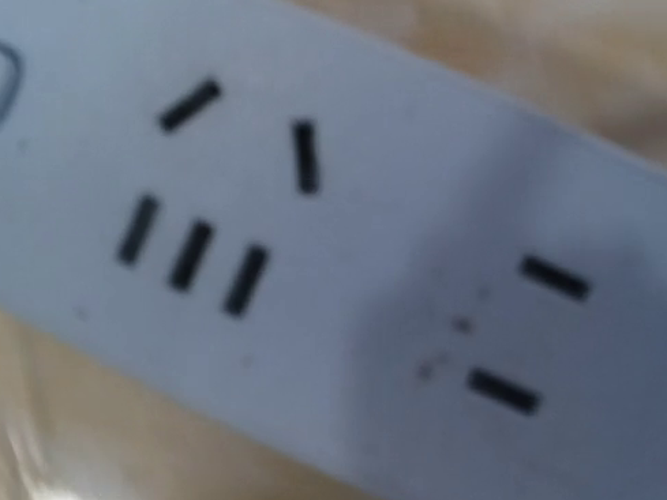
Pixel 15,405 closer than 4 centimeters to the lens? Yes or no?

no

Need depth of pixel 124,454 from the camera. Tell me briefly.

Close to 9.9 centimeters.

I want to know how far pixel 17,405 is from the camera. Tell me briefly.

Around 10.0 centimeters.

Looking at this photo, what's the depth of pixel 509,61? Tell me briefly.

Close to 9.7 centimeters.

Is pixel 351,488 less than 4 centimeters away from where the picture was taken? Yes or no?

no

